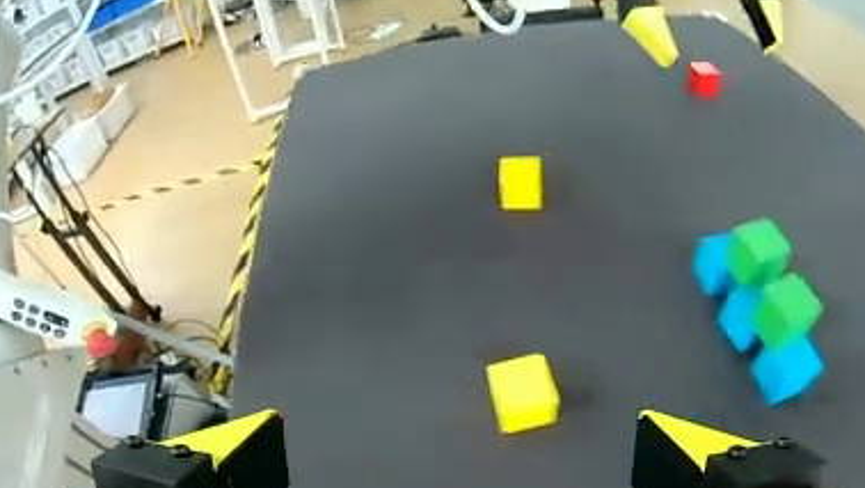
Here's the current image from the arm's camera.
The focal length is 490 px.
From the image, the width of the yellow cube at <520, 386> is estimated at 0.034 metres.
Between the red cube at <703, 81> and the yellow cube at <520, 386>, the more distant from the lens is the red cube.
